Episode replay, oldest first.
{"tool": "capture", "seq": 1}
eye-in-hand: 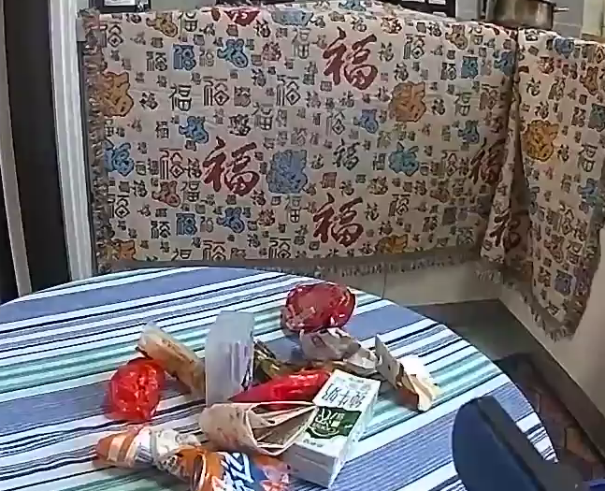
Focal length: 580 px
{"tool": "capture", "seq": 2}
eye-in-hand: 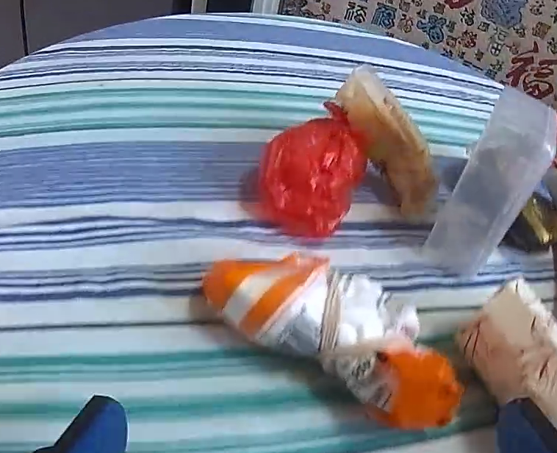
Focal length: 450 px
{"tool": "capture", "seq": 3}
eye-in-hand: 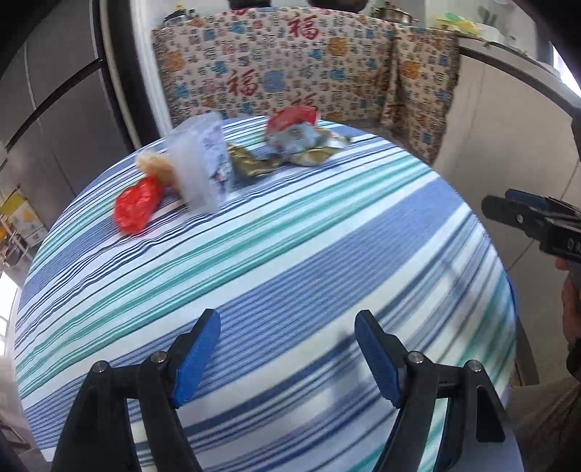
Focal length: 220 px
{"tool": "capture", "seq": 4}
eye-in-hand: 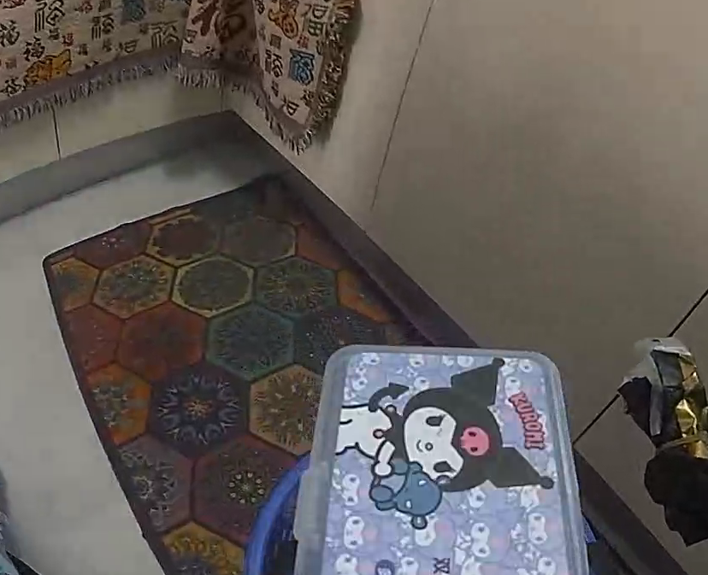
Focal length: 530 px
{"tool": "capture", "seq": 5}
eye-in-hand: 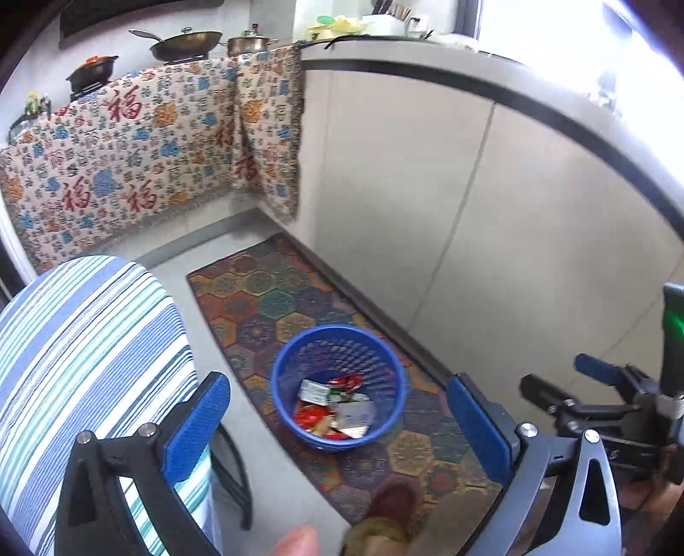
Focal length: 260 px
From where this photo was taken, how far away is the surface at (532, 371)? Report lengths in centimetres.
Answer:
48.2 centimetres
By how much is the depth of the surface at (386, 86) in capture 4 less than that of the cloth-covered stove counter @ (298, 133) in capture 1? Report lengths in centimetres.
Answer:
57.9 centimetres
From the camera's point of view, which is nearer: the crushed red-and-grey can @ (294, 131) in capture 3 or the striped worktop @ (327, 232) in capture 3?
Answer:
the striped worktop
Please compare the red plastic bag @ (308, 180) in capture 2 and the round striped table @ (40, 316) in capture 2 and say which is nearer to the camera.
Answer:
the round striped table
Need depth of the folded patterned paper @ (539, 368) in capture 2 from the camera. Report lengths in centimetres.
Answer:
14.5 centimetres
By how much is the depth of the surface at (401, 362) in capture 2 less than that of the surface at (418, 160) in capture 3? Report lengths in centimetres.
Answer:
12.6 centimetres
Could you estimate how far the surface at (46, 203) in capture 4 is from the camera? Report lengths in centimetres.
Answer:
89.4 centimetres
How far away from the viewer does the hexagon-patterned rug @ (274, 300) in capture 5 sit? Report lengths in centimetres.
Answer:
93.1 centimetres
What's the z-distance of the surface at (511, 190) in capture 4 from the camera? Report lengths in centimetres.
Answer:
53.5 centimetres
